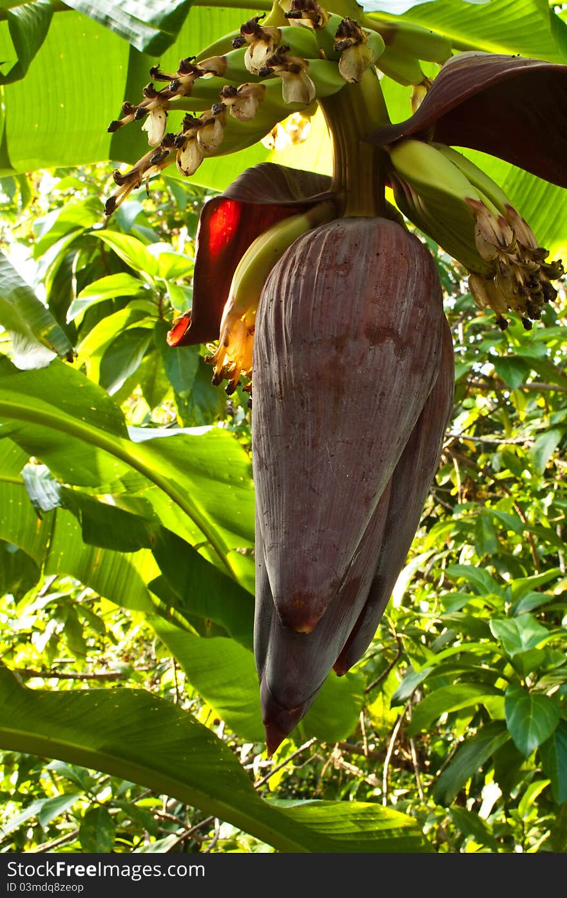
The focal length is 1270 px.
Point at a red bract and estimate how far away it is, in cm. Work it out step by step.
Position in the image: (236, 236)
Edges: (168, 342), (286, 168)
Apparent size = sqrt((286 - 168)**2 + (342 - 168)**2) = 210 px
Real size ~ 8.9 cm
Depth = focal length * real size / apparent size = 1270 * 8.9 / 210 = 53.8 cm
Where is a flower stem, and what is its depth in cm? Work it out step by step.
Position in the image: (354, 146)
Edges: (361, 214), (365, 73)
Apparent size = sqrt((365 - 361)**2 + (214 - 73)**2) = 141 px
Real size ~ 5.8 cm
Depth = focal length * real size / apparent size = 1270 * 5.8 / 141 = 52.2 cm
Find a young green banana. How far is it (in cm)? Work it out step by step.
Position in the image: (252, 290)
Edges: (212, 381), (327, 200)
Apparent size = sqrt((327 - 212)**2 + (381 - 200)**2) = 214 px
Real size ~ 8.7 cm
Depth = focal length * real size / apparent size = 1270 * 8.7 / 214 = 51.6 cm
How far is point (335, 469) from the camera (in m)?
0.435
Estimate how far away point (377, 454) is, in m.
0.441
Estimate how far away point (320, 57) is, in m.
0.505
